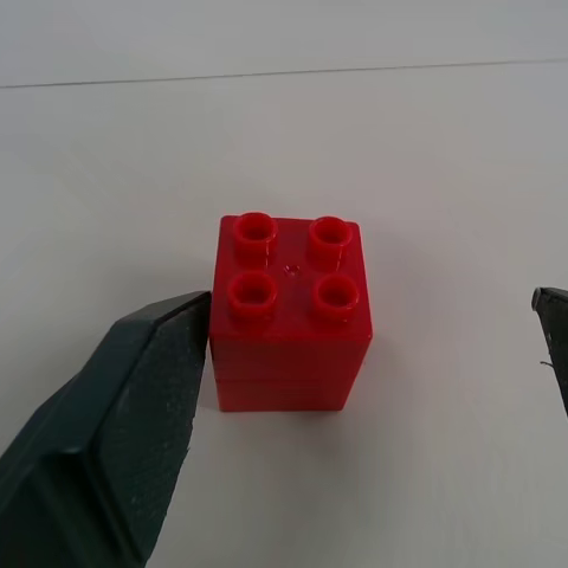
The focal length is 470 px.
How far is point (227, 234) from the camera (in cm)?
10.2
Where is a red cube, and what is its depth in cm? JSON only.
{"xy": [290, 310], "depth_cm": 9.3}
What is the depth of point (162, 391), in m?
0.073
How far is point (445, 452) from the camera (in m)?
0.121
